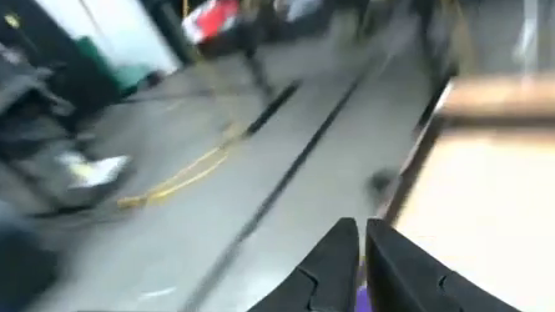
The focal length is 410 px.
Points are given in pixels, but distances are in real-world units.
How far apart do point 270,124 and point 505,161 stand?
2.564 m

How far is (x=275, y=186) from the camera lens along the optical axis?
2471 mm

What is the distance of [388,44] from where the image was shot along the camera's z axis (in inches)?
128.41

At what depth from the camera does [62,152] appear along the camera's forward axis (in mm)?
3540

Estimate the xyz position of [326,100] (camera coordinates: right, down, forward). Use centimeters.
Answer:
(37.6, -41.9, 305.2)

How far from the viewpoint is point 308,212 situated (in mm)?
2179

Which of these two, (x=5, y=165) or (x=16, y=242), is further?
(x=5, y=165)

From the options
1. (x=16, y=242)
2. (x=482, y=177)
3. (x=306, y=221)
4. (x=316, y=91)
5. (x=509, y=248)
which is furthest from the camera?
(x=316, y=91)

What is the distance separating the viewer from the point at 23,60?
353.7 centimetres

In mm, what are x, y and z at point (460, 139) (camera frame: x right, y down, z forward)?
(344, -32, 726)

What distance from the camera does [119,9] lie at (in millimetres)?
4211

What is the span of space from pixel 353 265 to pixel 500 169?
655mm

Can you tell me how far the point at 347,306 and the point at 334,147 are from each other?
2.521 m

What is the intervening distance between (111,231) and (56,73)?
5.647ft

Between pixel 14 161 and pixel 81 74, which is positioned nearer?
pixel 14 161

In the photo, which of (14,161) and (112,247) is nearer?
(112,247)

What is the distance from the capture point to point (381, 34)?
340.3cm

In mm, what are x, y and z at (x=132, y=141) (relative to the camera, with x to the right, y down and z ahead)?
(-1360, -134, 4004)

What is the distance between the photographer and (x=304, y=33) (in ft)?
13.204

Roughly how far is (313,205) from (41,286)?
181.4 cm

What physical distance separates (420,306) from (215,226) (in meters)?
2.410

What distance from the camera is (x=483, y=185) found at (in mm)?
617

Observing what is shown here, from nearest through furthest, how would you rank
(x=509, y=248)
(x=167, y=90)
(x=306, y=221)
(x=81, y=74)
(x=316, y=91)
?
1. (x=509, y=248)
2. (x=306, y=221)
3. (x=316, y=91)
4. (x=81, y=74)
5. (x=167, y=90)
